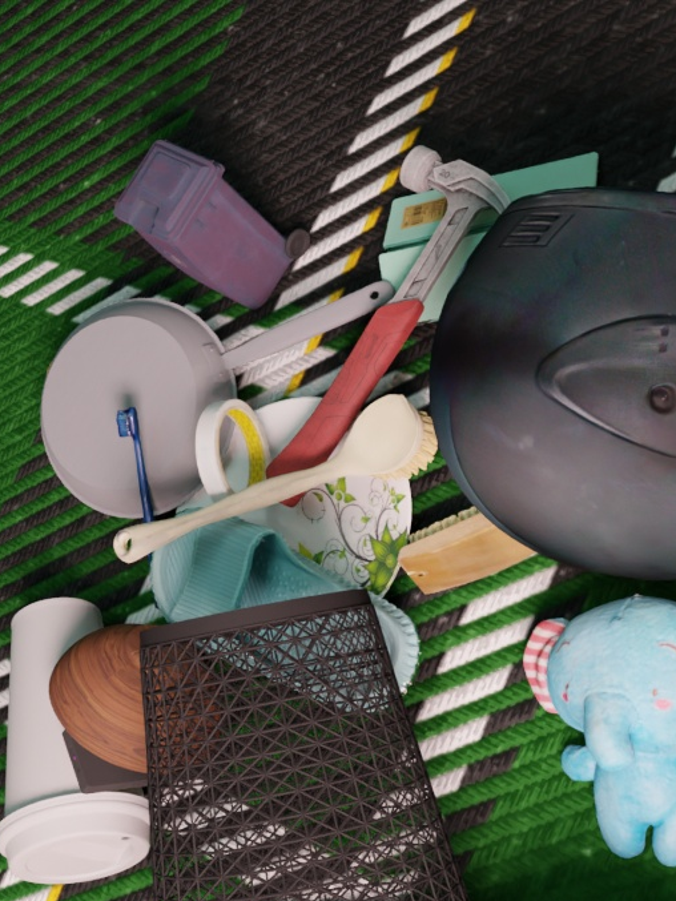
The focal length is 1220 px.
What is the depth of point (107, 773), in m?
0.984
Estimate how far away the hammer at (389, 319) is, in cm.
100.6
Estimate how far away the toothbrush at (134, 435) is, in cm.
106.2
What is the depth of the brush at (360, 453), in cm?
96.2
